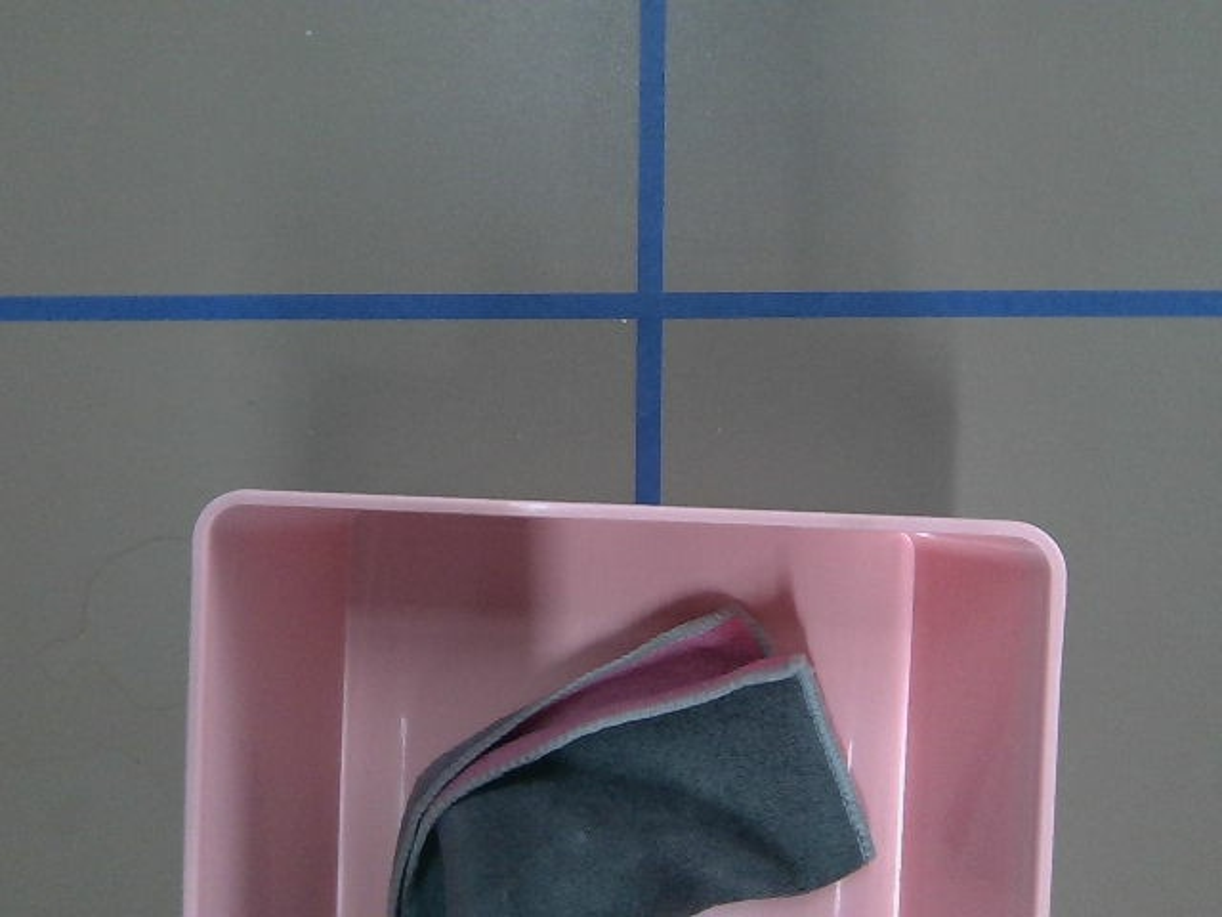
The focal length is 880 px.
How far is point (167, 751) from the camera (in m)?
0.364
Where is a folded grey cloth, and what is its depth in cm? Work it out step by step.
Pixel: (650, 801)
Endpoints: (392, 887), (831, 726)
Span in pixels = sqrt((831 - 392)^2 + (887 - 726)^2) = 468 px
Physical span: about 18.0 cm
Depth = focal length * physical span / span in pixels = 880 * 18.0 / 468 = 33.8 cm
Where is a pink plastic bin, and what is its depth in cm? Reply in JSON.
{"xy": [268, 707], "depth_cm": 29.4}
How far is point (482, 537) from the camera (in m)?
0.353
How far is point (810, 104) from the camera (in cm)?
34.6
